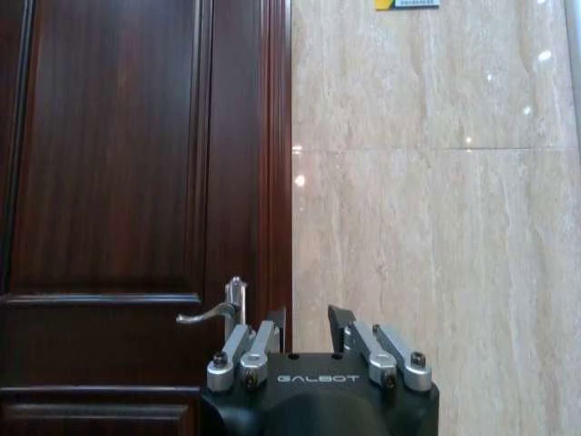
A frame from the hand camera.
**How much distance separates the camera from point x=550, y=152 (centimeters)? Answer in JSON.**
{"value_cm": 51.3}

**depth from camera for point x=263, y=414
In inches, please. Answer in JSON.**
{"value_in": 4.5}

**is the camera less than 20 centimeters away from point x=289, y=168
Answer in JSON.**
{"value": false}

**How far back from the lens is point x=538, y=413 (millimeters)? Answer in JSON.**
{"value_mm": 463}

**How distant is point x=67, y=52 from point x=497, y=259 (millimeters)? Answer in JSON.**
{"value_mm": 948}

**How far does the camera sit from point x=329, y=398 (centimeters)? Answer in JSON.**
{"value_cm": 11.6}

